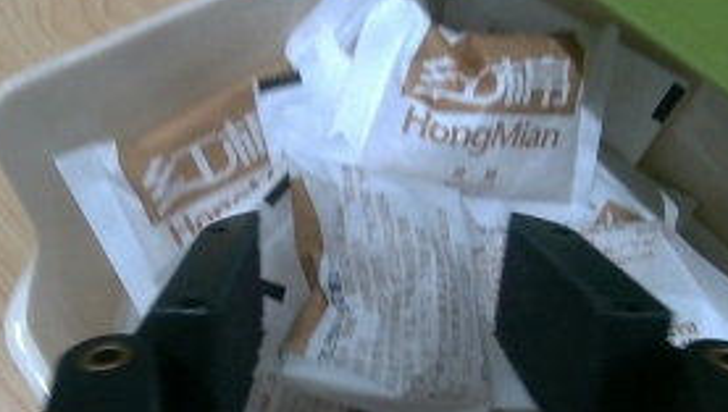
the depth at the surface at (x=387, y=177) (inches)? 4 in
Is the surface at (x=295, y=179) nearer than 2 in to the camera or not? Write 1 for yes and 0 for no. 0
What distance is the surface at (x=137, y=51) from the camera at (inches)? 4 in
Estimate depth: the surface at (x=364, y=122). In inches, please. 5 in
